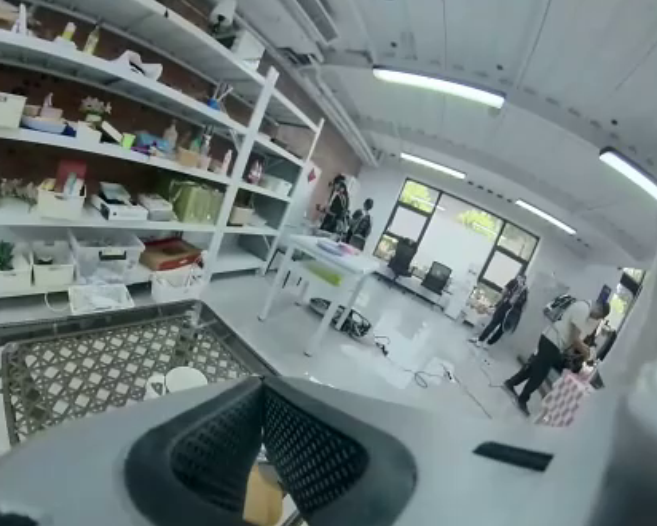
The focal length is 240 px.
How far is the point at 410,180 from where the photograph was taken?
5.819 meters

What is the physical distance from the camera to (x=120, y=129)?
47.53 inches

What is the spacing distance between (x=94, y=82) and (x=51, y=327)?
5.639ft

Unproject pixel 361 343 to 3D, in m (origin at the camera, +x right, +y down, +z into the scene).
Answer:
(0.359, 0.832, 2.514)

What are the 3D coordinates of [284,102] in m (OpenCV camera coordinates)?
(-0.324, -1.451, 1.917)

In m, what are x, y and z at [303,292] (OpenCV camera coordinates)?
(-0.272, 0.336, 2.733)

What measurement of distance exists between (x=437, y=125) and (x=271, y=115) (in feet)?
8.558

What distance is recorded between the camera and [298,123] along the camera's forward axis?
2535 millimetres

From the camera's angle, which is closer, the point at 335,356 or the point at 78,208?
the point at 78,208

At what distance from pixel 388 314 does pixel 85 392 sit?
3.768 m

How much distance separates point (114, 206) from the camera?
3.261 ft

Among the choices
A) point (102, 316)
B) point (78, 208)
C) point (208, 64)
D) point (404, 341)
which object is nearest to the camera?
point (102, 316)

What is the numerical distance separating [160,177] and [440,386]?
334.1 centimetres

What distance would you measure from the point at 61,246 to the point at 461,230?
265.27 inches

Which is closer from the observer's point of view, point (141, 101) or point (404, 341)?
point (141, 101)

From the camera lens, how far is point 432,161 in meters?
4.408

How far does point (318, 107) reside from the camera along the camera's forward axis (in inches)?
134.57

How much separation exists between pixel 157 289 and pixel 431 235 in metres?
5.779

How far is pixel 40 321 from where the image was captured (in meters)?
0.278

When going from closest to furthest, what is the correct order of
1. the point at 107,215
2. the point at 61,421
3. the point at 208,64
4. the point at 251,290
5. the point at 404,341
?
the point at 61,421
the point at 107,215
the point at 208,64
the point at 251,290
the point at 404,341

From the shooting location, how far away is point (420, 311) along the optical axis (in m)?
4.753

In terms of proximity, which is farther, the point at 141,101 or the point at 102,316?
the point at 141,101

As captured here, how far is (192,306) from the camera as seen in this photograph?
65.3 centimetres
